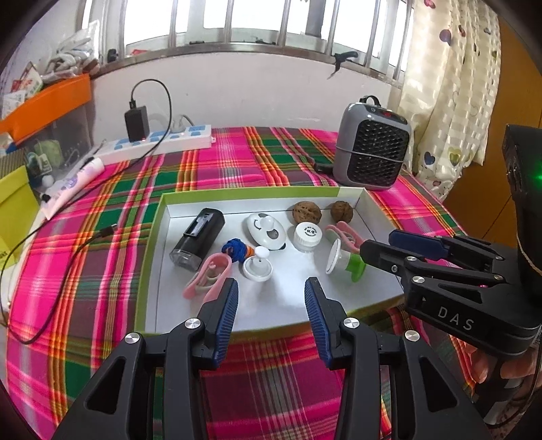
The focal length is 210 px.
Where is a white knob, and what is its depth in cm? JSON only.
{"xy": [257, 267], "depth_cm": 17.6}
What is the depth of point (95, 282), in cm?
14.8
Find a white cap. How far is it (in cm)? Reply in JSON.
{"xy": [307, 236], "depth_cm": 19.5}
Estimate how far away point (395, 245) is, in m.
0.164
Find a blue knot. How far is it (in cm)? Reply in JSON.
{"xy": [235, 249], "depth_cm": 17.4}
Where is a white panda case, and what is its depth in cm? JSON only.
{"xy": [266, 230], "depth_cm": 19.1}
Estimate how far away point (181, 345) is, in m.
0.063
